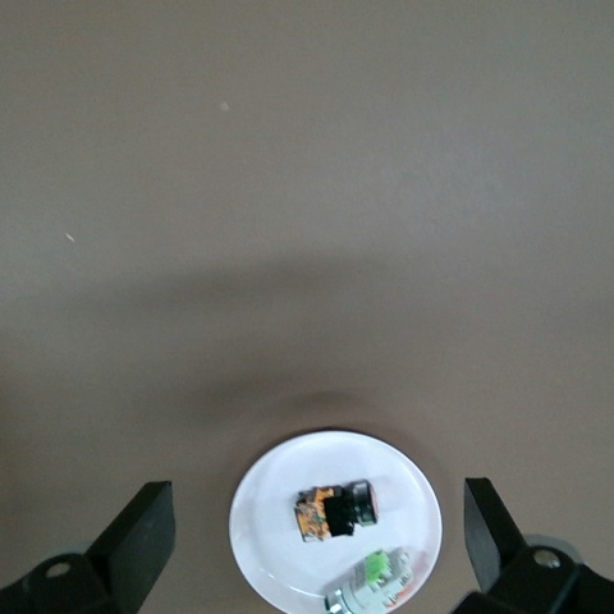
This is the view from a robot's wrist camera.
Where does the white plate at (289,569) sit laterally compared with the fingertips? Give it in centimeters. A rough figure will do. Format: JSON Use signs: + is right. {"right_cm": -4}
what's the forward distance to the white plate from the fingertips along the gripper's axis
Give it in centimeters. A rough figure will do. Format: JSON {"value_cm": 27}
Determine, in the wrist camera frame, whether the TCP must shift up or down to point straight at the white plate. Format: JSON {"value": "down"}
